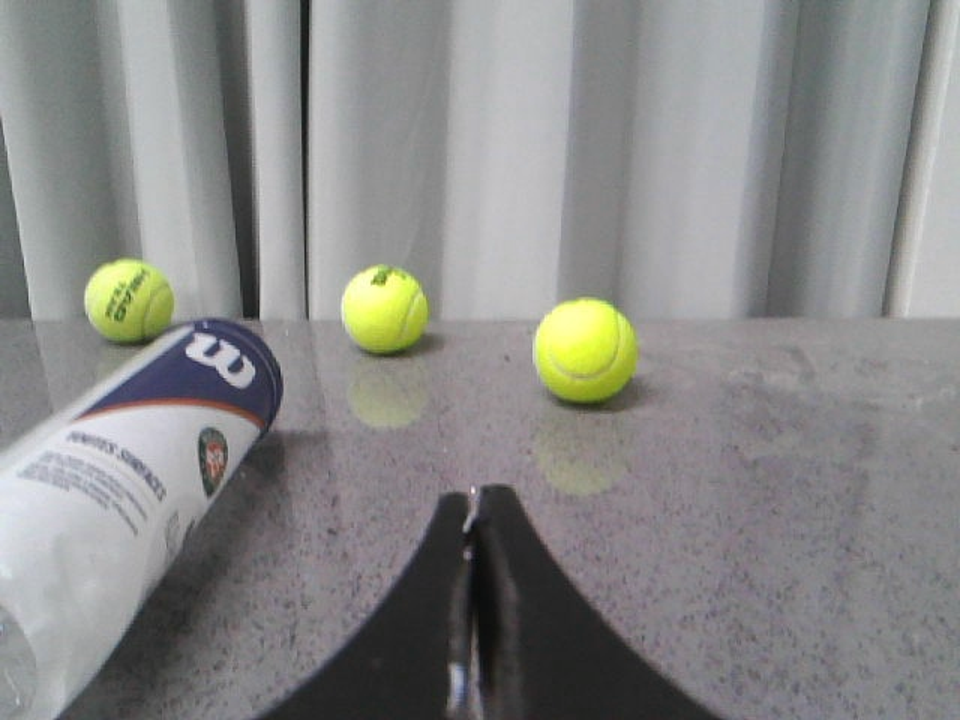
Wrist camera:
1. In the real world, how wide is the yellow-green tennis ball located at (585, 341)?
0.066 m
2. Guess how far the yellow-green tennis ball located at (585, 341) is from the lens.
0.451 m
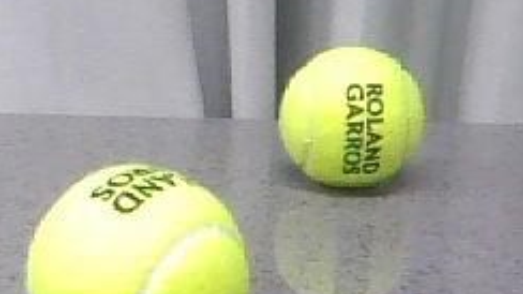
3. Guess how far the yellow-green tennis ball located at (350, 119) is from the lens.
0.490 m
